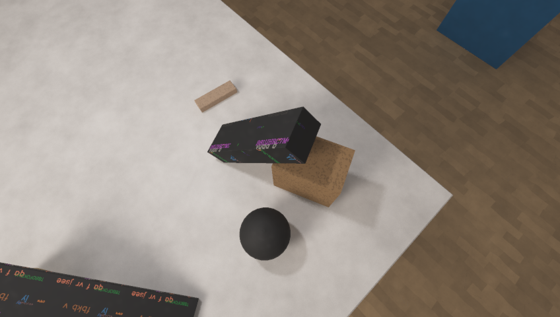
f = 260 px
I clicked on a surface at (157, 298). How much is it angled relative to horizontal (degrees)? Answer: 18°.
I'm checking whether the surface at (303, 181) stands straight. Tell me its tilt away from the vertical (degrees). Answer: 1°.
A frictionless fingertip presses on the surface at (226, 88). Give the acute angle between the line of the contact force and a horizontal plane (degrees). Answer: 89°.
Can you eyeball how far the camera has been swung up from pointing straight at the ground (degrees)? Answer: 21°.
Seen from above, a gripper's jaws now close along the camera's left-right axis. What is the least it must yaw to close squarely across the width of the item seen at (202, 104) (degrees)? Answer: 57°.
